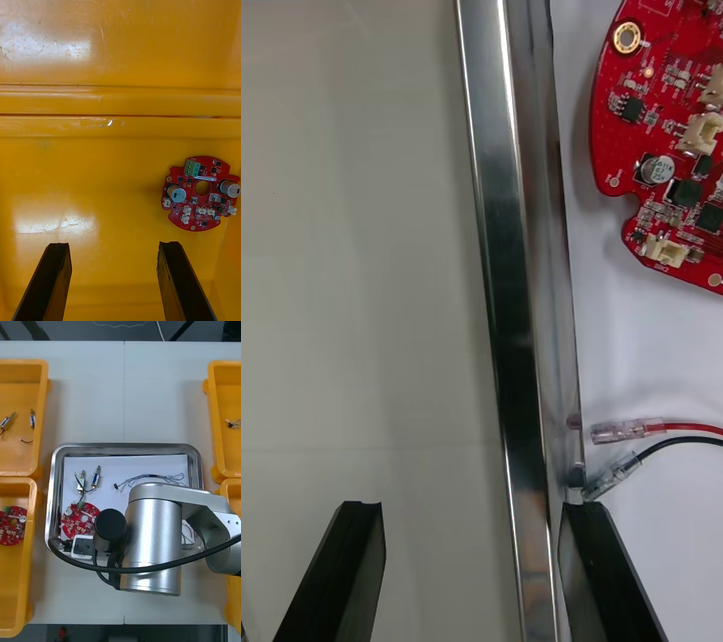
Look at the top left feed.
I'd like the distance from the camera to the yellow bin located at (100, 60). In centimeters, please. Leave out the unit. 18.6
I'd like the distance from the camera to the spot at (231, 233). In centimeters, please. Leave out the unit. 25.1
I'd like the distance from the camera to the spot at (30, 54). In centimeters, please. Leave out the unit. 18.2
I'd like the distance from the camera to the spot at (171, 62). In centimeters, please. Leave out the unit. 19.0
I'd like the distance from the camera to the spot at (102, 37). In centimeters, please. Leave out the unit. 18.1
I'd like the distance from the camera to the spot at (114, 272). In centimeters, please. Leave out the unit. 27.3
